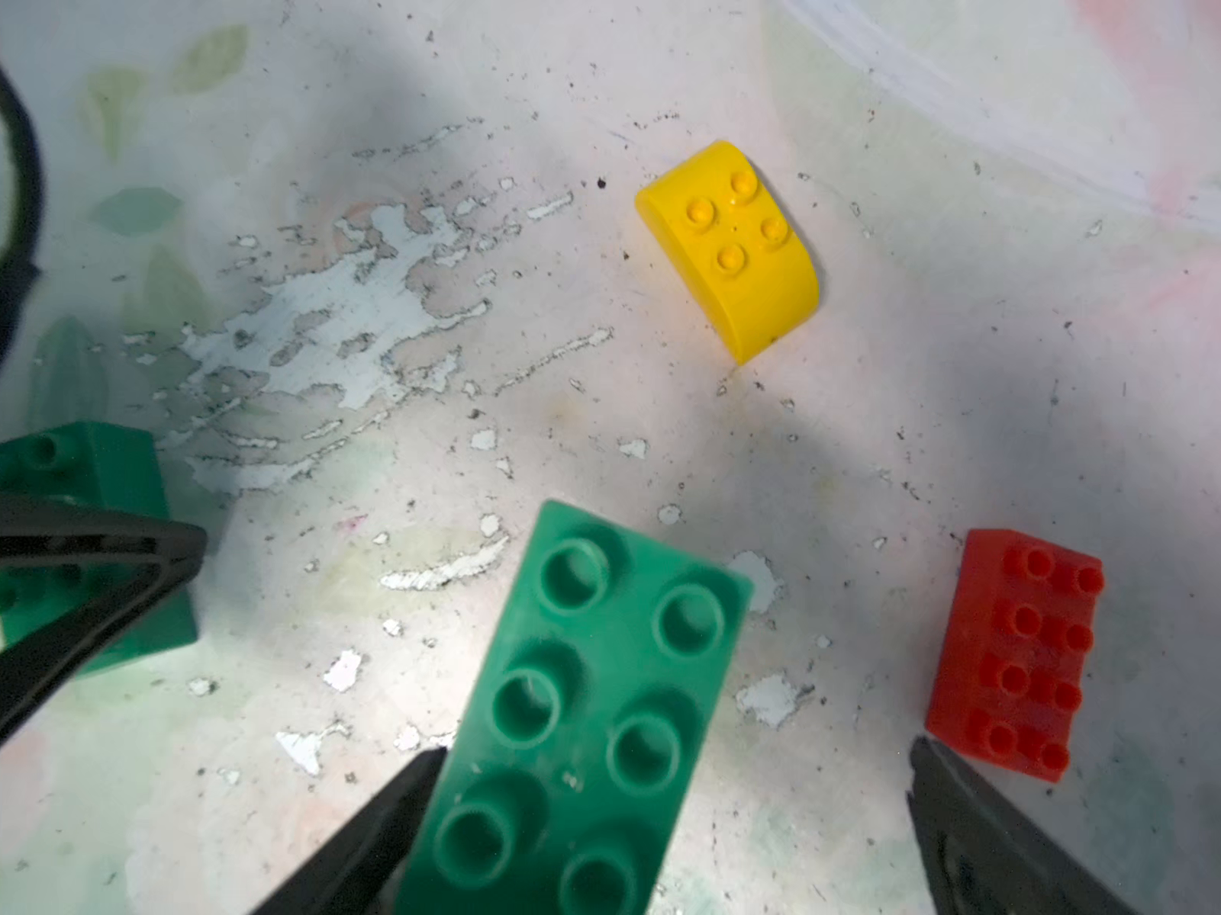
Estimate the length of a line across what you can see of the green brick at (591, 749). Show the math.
Actual span ≈ 3.0 cm
Edges: (469, 705), (687, 784)
Span in pixels = √((687 − 469)² + (784 − 705)²) = 232 px
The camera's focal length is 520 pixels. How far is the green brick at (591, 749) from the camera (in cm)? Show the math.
Distance = focal length × actual span / span in pixels = 520 × 3.0 / 232 = 6.7 cm
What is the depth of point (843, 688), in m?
0.169
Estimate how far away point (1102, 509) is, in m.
0.182
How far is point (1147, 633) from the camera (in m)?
0.178
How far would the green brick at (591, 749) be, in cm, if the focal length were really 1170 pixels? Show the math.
Distance = focal length × actual span / span in pixels = 1170 × 3.0 / 232 = 15.1 cm
